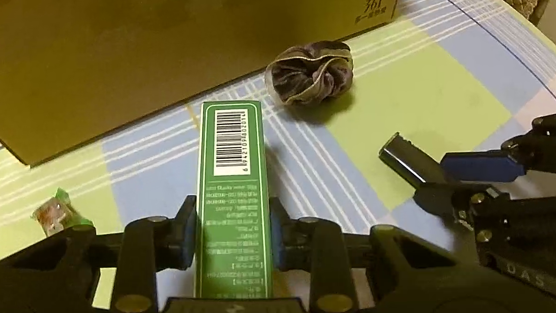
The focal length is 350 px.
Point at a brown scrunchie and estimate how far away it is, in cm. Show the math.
Pixel: (311, 79)
Edges: (265, 83), (353, 65)
Apparent size = √((353 − 265)² + (83 − 65)²) = 90 px
True size ≈ 5.9 cm
Depth = focal length × true size ÷ apparent size = 350 × 5.9 ÷ 90 = 22.9 cm
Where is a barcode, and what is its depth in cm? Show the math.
Pixel: (231, 142)
Edges: (213, 142), (248, 142)
Apparent size = 248 − 213 = 35 px
True size ≈ 1.6 cm
Depth = focal length × true size ÷ apparent size = 350 × 1.6 ÷ 35 = 16.0 cm
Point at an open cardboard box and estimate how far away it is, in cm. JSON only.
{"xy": [170, 12], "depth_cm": 18.5}
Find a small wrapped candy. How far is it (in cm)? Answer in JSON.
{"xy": [59, 218], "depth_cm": 18.9}
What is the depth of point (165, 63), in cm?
21.3
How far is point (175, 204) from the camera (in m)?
0.20
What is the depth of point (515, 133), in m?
0.20
